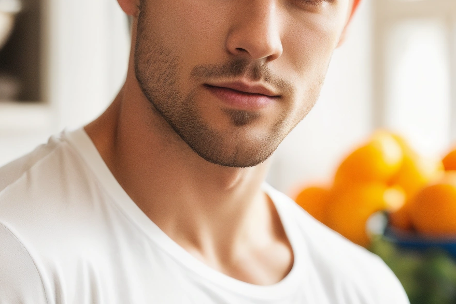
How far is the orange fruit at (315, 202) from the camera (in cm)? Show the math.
Edge pixels: (324, 185), (315, 218)
Real size ≈ 5.7 cm
Size in the image = √((324 − 315)² + (218 − 185)²) = 34 px
Focal length ≈ 1180 px
Depth = focal length × real size / size in the image = 1180 × 5.7 / 34 = 197.8 cm
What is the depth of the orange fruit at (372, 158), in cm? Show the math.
Edge pixels: (335, 186), (396, 138)
Real size ≈ 12.2 cm
Size in the image = √((396 − 335)² + (186 − 138)²) = 78 px
Depth = focal length × real size / size in the image = 1180 × 12.2 / 78 = 184.6 cm
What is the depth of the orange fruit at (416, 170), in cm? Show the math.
Edge pixels: (431, 163), (405, 198)
Real size ≈ 6.8 cm
Size in the image = √((431 − 405)² + (198 − 163)²) = 44 px
Depth = focal length × real size / size in the image = 1180 × 6.8 / 44 = 182.4 cm
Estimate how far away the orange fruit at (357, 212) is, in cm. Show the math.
Edge pixels: (382, 183), (345, 237)
Real size ≈ 10.0 cm
Size in the image = √((382 − 345)² + (237 − 183)²) = 65 px
Depth = focal length × real size / size in the image = 1180 × 10.0 / 65 = 181.5 cm
